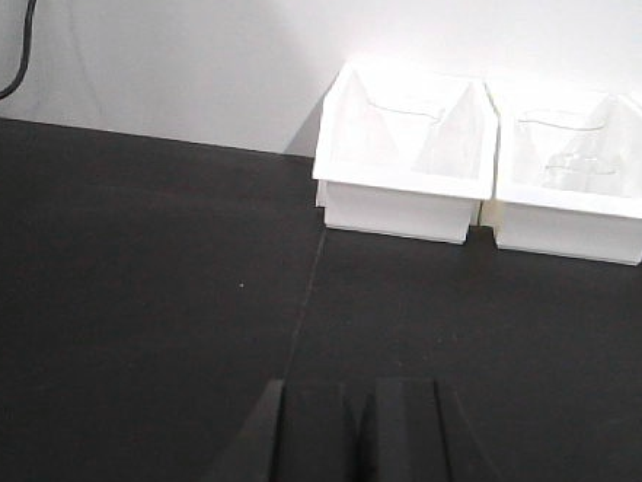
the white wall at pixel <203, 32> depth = 813 millimetres
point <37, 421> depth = 390 millimetres
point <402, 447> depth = 93 millimetres
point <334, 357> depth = 467 millimetres
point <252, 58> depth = 820 millimetres
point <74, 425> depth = 389 millimetres
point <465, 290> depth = 569 millimetres
